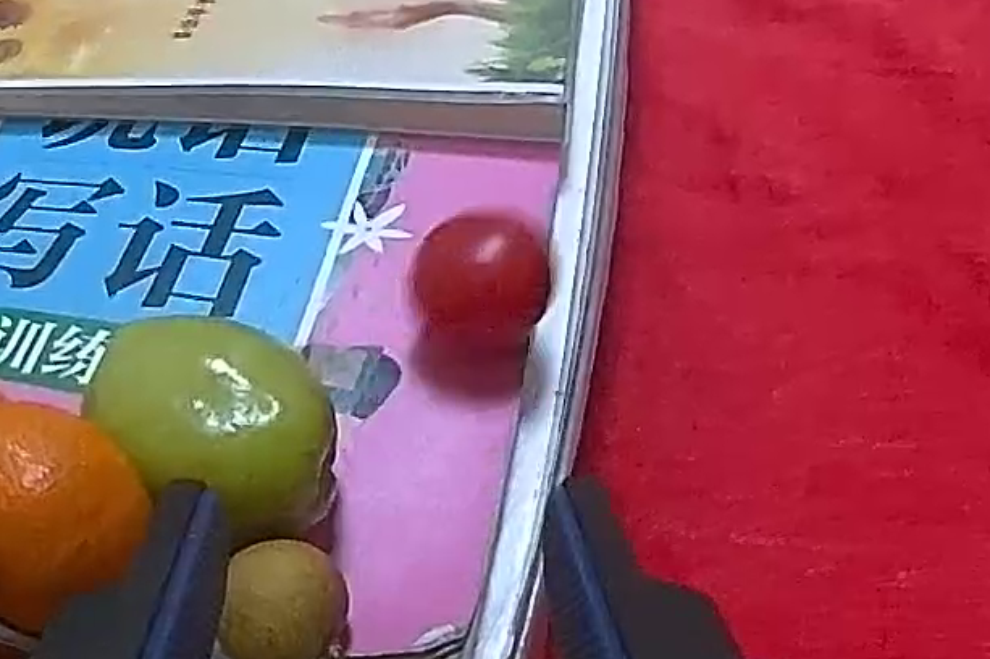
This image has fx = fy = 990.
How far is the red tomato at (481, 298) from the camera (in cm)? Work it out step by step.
Real span: about 2.6 cm
Endpoints: (481, 212), (481, 346)
Apparent span = 346 - 212 = 134 px
Depth = focal length * real span / apparent span = 990 * 2.6 / 134 = 19.2 cm
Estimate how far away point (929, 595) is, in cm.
15.2
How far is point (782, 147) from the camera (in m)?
0.232
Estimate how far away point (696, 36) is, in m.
0.267
